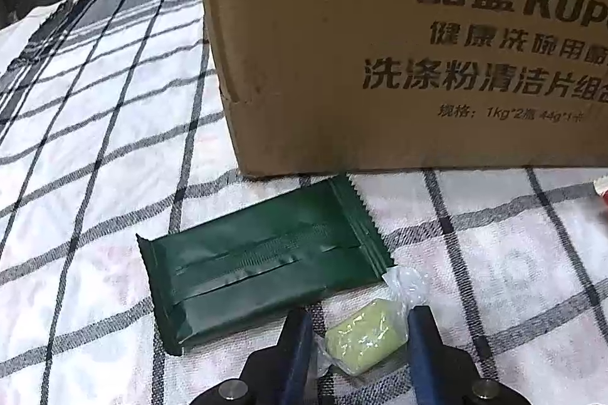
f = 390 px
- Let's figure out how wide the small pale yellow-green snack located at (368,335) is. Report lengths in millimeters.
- about 24 mm
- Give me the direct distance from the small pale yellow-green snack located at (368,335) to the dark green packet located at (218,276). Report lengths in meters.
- about 0.057 m
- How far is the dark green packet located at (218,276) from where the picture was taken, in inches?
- about 5.2 in
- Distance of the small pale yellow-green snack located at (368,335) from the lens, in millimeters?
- about 122 mm
